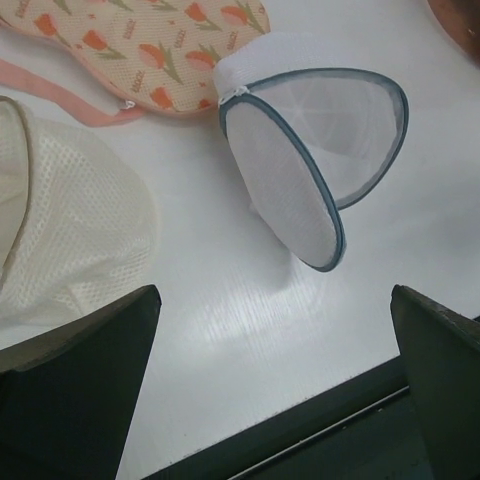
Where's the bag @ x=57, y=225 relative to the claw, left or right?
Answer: Left
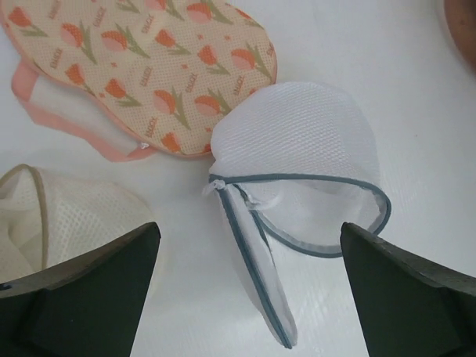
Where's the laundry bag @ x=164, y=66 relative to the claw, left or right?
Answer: Left
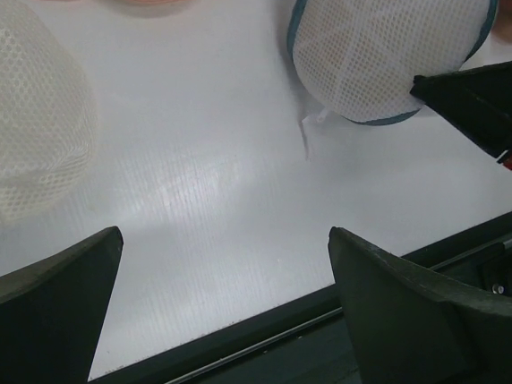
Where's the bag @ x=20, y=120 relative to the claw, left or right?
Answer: Left
